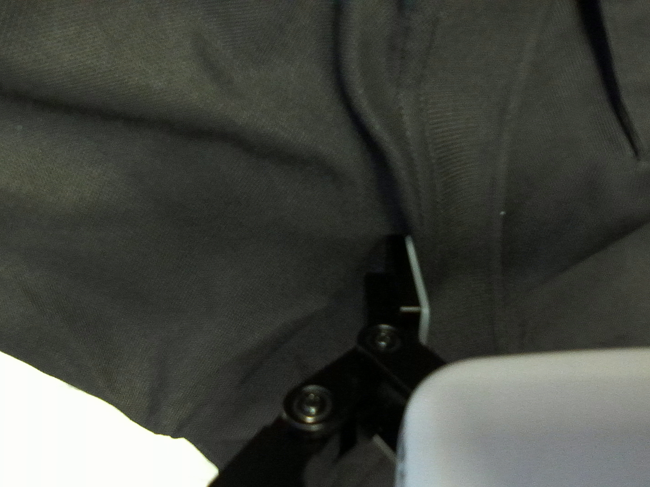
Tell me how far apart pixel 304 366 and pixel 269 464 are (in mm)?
81

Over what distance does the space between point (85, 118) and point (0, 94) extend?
0.060 feet

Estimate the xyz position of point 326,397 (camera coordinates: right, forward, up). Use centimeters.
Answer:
(0.0, 9.7, -3.1)

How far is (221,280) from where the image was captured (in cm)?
15.2

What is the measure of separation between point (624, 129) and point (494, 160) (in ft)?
0.142

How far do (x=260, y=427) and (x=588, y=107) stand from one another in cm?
15.2

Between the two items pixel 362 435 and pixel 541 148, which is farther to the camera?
pixel 541 148

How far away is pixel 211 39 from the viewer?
0.115m

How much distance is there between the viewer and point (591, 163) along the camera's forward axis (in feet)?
0.488

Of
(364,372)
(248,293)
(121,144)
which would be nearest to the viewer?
(364,372)

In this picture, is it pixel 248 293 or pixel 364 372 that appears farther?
pixel 248 293

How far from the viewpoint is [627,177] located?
0.497 feet

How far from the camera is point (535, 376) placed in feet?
0.245

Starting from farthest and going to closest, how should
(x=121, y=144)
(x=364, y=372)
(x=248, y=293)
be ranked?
(x=248, y=293)
(x=121, y=144)
(x=364, y=372)

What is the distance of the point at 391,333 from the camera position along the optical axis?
0.107 meters

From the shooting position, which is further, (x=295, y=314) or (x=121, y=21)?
(x=295, y=314)

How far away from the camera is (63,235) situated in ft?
0.446

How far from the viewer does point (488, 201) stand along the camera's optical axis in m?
0.148

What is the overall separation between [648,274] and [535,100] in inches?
3.86

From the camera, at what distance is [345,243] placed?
0.486 feet

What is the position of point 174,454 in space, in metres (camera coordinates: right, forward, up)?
(-0.065, 0.207, -0.091)

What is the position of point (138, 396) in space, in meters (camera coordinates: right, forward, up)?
(-0.062, 0.162, -0.052)
